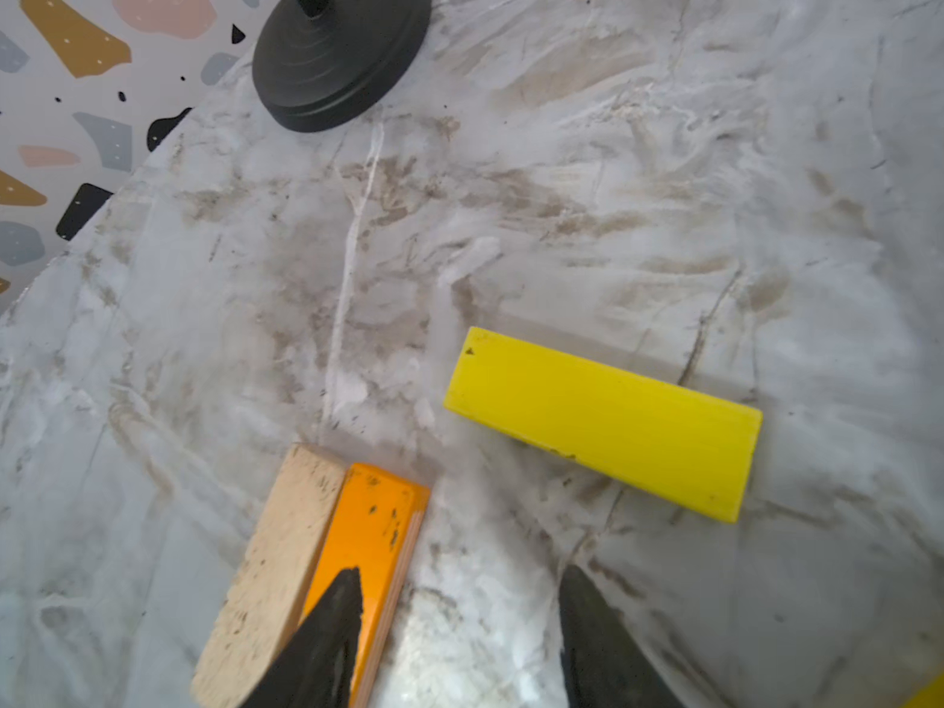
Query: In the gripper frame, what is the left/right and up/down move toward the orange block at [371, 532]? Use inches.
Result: 1.2 in left / 0.9 in down.
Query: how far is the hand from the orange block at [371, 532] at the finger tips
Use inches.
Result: 2.1 in.
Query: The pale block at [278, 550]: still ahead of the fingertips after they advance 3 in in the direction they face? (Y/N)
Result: N.
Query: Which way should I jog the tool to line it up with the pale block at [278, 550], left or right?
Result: Left.
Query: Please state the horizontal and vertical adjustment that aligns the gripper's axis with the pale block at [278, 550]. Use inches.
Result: 2.7 in left / 1.5 in down.
